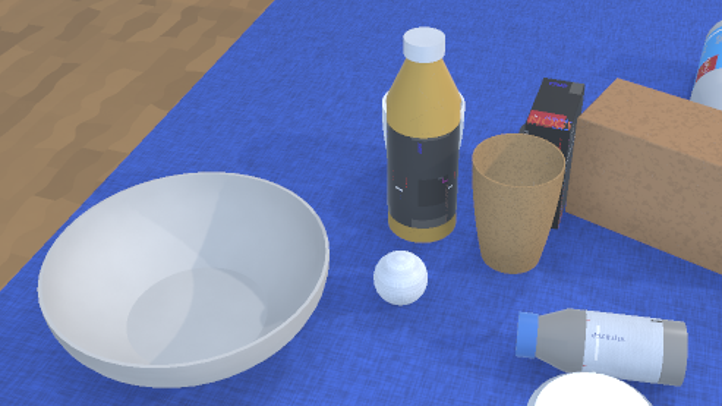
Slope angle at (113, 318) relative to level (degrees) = 30
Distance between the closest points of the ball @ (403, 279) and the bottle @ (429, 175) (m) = 0.043
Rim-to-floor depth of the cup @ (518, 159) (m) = 0.086
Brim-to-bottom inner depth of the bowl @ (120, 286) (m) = 0.056
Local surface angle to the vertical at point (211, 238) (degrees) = 54
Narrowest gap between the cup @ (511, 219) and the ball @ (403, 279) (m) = 0.052
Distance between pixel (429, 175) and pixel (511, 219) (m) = 0.074
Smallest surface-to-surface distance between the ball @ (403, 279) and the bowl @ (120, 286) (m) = 0.039
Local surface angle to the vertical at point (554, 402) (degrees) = 90
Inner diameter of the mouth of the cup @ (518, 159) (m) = 0.065
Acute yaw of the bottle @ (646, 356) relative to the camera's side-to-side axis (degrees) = 11
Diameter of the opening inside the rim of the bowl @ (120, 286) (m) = 0.192
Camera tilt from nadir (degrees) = 51
